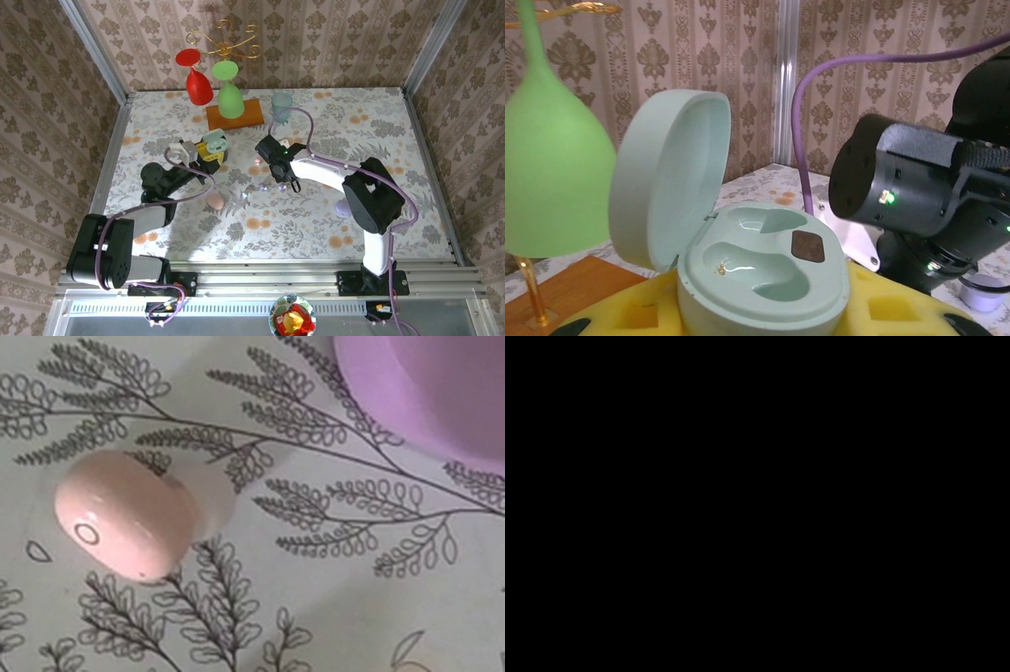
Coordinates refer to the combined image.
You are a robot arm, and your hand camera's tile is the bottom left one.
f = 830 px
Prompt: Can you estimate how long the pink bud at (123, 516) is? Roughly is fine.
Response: 1 inch

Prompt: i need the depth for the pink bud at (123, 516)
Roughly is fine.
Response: 5 inches

